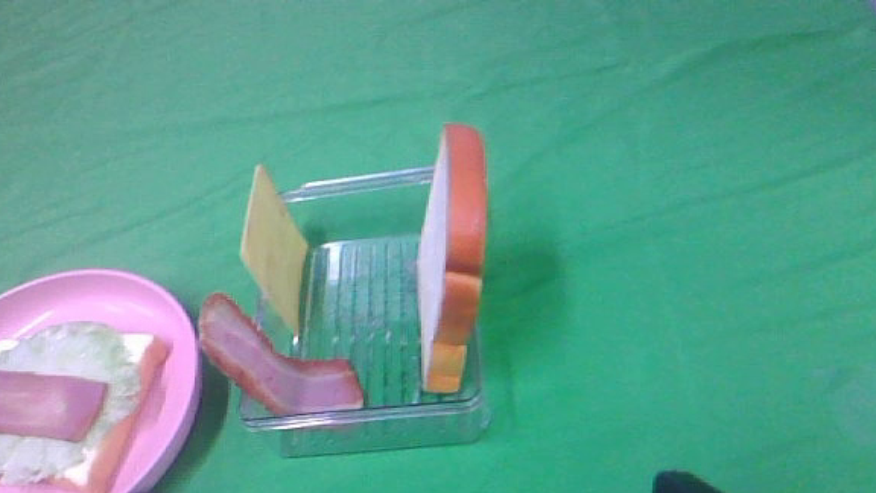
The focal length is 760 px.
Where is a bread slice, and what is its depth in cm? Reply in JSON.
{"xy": [455, 219], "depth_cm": 36.0}
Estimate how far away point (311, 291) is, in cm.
51.2
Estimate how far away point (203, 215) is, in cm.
57.8
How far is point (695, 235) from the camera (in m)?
0.48
